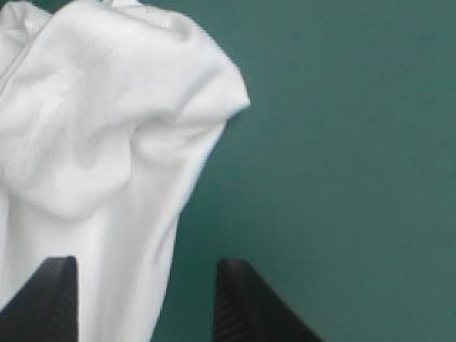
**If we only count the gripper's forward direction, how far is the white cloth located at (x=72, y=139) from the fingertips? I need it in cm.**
10.2 cm.

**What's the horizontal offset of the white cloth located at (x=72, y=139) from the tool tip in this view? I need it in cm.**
Left 2.5 cm.

